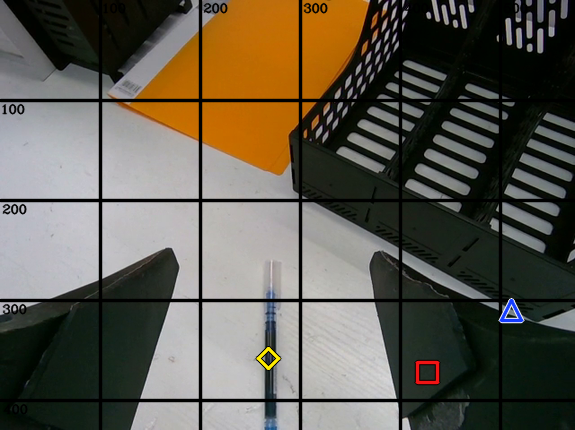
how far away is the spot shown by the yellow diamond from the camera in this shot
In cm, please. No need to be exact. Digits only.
29

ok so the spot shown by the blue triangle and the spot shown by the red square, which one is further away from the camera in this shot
spot shown by the blue triangle

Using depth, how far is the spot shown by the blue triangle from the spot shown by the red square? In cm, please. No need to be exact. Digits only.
27

